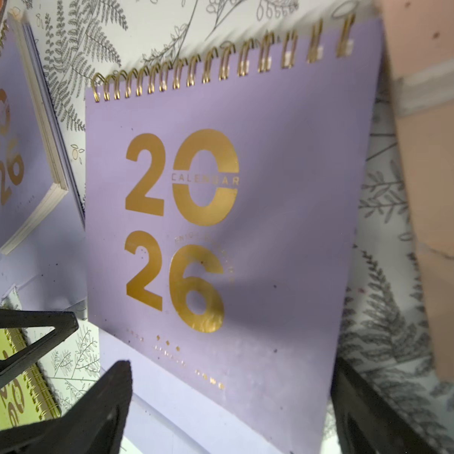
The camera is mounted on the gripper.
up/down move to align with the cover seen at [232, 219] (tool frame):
4 cm up.
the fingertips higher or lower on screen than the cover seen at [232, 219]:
Lower.
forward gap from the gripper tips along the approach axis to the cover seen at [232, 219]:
4 cm.
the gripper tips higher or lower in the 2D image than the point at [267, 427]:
Higher.
